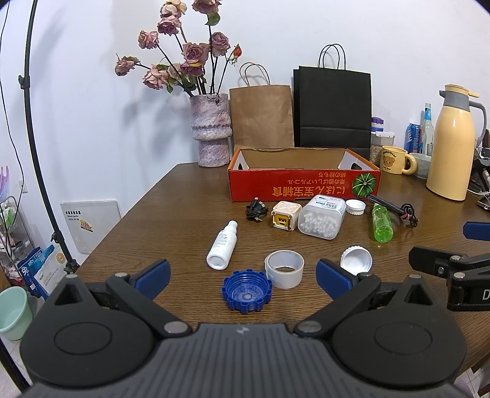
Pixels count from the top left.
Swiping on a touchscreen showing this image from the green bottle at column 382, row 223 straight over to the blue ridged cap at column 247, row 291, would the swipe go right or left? left
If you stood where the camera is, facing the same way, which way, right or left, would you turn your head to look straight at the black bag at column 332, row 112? right
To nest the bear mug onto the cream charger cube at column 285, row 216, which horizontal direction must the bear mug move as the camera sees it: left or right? left
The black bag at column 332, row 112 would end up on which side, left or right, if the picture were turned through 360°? right
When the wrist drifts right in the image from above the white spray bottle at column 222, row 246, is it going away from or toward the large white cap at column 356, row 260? toward
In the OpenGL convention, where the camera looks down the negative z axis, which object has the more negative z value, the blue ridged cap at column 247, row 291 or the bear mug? the bear mug
